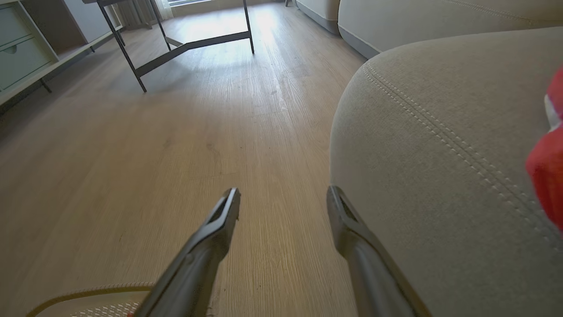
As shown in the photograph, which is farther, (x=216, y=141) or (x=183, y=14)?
(x=183, y=14)

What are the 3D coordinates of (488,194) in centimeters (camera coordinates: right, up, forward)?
(12.9, -2.3, 13.1)

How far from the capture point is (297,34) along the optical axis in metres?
1.563

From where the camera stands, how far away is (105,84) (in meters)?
1.326

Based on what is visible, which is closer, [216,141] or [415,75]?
[415,75]

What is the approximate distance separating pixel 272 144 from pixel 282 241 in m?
0.332

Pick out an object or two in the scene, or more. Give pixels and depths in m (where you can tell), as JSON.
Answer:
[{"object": "seat", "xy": [440, 131], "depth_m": 0.172}, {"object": "low cabinet", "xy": [21, 53]}]

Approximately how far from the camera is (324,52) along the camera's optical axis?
1253 mm

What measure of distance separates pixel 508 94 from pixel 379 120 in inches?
3.96

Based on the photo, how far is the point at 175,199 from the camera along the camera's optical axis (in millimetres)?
594

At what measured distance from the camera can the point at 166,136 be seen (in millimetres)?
826

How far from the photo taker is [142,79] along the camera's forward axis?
1.303m

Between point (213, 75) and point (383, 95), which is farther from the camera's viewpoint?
point (213, 75)

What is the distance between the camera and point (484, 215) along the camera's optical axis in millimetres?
131

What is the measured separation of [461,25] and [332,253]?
2.057 ft

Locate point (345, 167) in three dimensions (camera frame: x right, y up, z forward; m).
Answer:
(0.090, -0.016, 0.311)

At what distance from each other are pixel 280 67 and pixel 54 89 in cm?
155.6

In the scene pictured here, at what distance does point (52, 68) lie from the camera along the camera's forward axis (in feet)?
3.961
